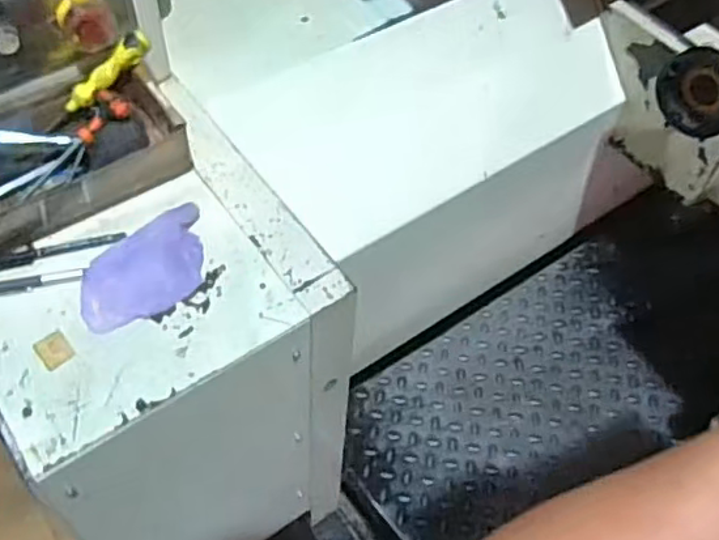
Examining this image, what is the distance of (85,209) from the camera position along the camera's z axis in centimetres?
76.7

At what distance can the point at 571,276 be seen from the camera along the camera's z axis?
141.9 centimetres

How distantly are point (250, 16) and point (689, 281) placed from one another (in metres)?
0.907

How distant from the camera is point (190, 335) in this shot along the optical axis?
28.27 inches

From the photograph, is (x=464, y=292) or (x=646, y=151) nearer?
(x=646, y=151)

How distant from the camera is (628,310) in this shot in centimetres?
140.7

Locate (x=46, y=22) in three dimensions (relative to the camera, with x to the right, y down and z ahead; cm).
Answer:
(-33.1, -26.1, 77.0)

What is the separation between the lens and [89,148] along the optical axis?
31.09 inches

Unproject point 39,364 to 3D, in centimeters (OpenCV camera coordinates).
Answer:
(-30.2, 8.9, 69.1)

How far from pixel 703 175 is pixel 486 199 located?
1.314ft

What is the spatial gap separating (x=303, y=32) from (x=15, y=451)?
64.3cm

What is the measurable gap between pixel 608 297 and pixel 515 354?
0.231m

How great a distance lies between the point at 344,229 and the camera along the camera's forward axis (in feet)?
3.265

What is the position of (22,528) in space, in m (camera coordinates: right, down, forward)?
(-0.632, 0.486, 1.374)

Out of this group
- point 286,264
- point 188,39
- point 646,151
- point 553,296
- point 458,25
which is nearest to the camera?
point 286,264

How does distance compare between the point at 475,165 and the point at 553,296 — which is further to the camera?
the point at 553,296

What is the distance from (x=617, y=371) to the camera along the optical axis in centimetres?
130.1

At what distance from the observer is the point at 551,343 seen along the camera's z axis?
52.23 inches

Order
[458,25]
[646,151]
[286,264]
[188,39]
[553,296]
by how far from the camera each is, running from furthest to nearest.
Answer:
1. [553,296]
2. [646,151]
3. [458,25]
4. [188,39]
5. [286,264]

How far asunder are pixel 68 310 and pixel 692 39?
0.971 meters

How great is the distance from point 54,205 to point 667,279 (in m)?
1.091

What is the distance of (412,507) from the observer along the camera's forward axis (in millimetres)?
1160

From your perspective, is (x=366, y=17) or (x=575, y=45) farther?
(x=575, y=45)
